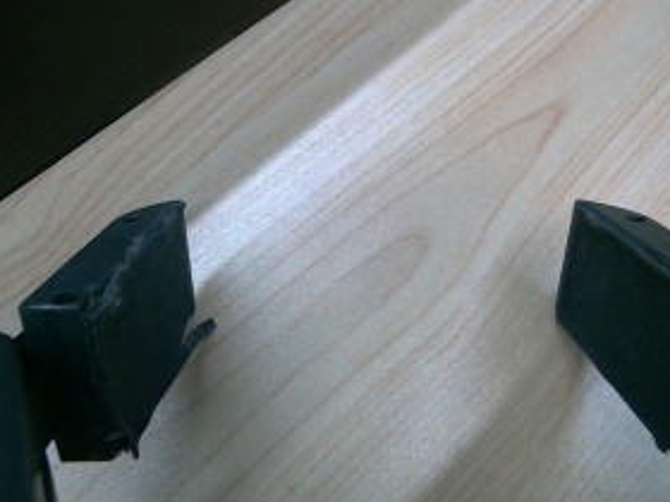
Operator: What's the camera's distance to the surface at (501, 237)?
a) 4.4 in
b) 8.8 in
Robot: a
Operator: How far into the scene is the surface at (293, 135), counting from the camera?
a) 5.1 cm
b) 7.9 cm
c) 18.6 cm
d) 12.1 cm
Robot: d
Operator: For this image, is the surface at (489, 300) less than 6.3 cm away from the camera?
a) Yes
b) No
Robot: b
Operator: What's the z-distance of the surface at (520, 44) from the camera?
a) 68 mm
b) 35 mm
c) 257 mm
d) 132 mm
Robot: d
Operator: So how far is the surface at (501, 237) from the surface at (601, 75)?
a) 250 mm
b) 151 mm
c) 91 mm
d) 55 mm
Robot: d
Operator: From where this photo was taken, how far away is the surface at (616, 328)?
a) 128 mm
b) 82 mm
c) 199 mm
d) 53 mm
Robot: b
